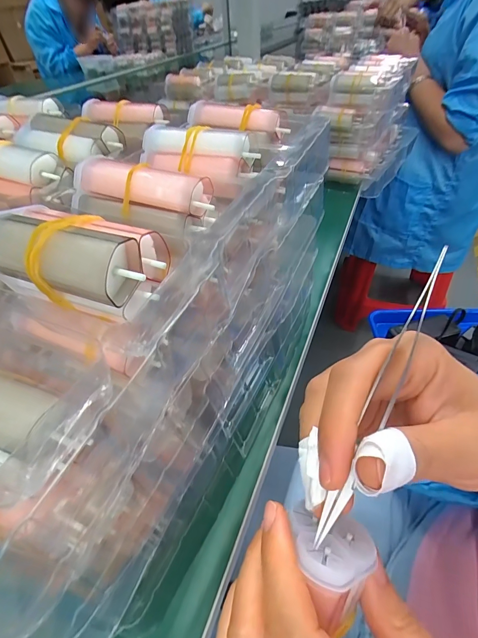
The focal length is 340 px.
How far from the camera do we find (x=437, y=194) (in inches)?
34.55

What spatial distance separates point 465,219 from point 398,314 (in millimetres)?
466

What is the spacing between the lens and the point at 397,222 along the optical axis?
3.067ft

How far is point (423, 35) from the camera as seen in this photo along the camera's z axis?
1060 mm

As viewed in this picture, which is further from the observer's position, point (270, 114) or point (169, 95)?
point (169, 95)

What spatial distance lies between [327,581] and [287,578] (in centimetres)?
1.5

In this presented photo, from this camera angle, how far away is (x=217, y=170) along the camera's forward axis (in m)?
0.18

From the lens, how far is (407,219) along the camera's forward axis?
916 millimetres

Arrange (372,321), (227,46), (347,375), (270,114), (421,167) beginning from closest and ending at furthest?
1. (347,375)
2. (270,114)
3. (372,321)
4. (421,167)
5. (227,46)

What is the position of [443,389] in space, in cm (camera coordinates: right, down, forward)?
(8.8, 3.0, 14.5)

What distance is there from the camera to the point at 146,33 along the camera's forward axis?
1.63 meters

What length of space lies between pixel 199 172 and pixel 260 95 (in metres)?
0.40

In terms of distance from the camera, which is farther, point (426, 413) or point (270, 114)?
point (270, 114)

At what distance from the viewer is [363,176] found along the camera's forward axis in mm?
504

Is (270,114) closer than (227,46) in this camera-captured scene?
Yes

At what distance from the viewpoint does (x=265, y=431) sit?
0.25 meters

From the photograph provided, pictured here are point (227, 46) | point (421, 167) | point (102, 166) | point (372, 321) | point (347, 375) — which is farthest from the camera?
point (227, 46)

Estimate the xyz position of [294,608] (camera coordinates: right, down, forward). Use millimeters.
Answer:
(19, 97, 114)

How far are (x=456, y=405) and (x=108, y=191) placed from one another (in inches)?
7.22

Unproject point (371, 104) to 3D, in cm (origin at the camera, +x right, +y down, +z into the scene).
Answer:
(18.2, -29.6, 46.5)

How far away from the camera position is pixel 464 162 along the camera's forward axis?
0.83 meters

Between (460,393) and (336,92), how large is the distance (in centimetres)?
47.1

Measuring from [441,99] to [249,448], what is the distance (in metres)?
0.95
